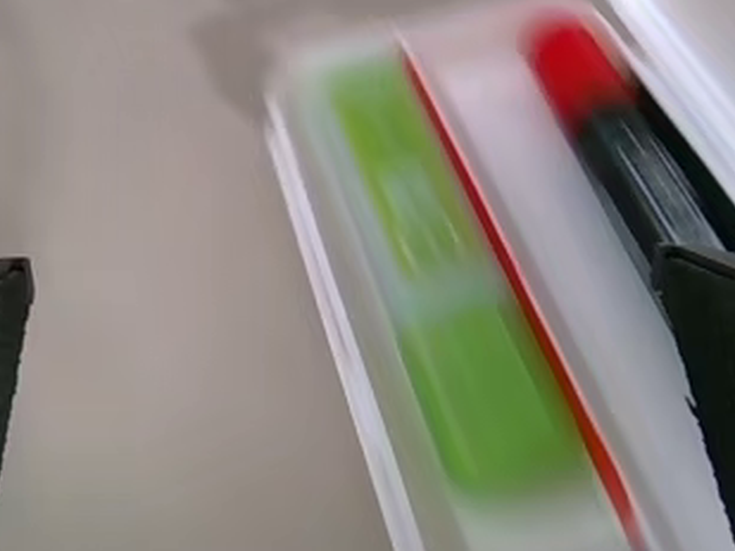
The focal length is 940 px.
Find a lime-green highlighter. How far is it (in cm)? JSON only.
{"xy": [481, 376], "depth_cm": 16.9}
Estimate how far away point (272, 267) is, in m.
0.20
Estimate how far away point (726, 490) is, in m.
0.09
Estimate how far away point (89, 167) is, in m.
0.23
